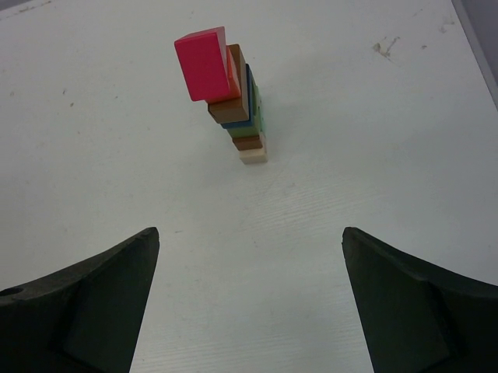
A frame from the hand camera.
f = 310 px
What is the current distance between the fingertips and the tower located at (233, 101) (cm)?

13.6

